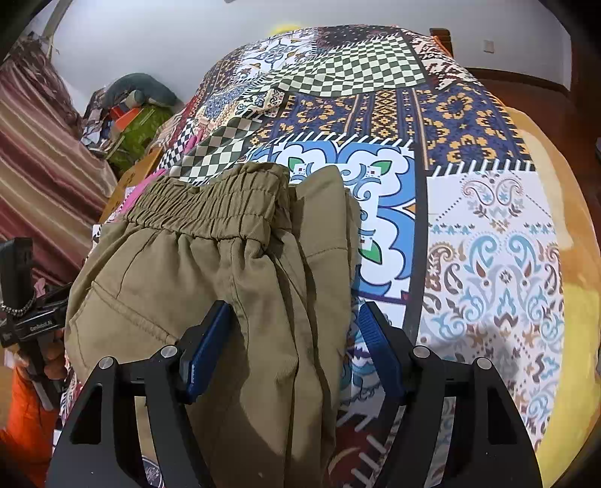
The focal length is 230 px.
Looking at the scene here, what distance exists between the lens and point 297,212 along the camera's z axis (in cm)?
15.4

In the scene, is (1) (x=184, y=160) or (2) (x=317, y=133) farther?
(1) (x=184, y=160)

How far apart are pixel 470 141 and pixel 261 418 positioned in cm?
23.0

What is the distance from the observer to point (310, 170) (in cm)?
18.5

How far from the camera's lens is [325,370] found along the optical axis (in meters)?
0.099

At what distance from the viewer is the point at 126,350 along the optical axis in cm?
10.4

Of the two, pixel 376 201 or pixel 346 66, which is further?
pixel 346 66

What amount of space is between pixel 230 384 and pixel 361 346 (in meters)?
0.069

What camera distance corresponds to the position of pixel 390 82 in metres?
0.223

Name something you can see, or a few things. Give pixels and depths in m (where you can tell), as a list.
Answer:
- plain pale wall (188,41)
- bed (470,124): 0.132 m
- striped maroon curtain (41,180)
- small switch plate (487,46)

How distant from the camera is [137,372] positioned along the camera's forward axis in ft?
0.201

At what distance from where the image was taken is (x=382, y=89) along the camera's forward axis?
0.738ft

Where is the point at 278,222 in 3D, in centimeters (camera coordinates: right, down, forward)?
(-0.9, -1.6, 13.9)

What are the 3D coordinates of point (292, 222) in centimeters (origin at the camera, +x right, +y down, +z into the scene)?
(0.0, -1.7, 15.1)

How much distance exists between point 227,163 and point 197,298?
17.6 centimetres

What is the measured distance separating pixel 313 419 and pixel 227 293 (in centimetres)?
7.7

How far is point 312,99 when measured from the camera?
261 millimetres

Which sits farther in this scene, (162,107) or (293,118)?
(162,107)
